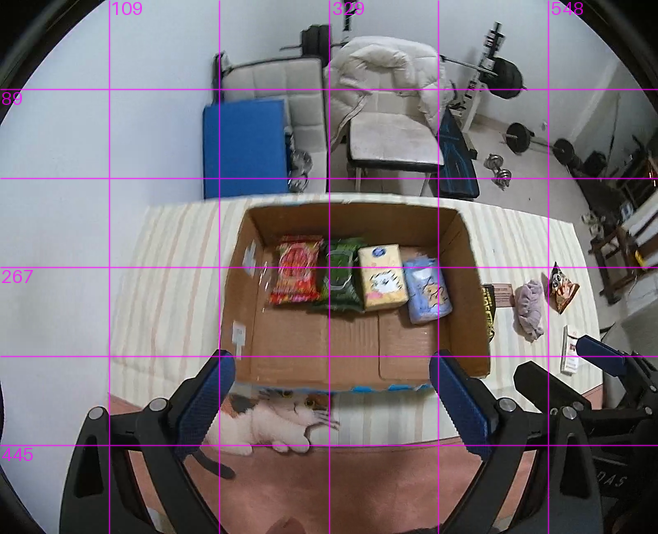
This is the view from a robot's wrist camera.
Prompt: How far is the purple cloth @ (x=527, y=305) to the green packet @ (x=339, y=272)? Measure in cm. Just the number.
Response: 35.6

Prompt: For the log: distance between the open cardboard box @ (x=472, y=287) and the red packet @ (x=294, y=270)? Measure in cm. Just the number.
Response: 26.1

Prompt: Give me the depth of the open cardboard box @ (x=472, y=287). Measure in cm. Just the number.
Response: 31.3

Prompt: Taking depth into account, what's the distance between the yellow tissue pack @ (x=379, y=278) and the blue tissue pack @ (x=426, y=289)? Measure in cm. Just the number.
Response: 7.9

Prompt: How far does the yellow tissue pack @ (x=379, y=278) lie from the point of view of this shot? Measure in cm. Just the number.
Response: 36.3

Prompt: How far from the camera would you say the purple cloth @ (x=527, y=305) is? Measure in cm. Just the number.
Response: 35.9

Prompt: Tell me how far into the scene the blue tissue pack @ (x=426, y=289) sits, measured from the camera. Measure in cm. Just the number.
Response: 37.3

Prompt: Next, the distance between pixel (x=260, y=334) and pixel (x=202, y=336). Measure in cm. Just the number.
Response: 11.2

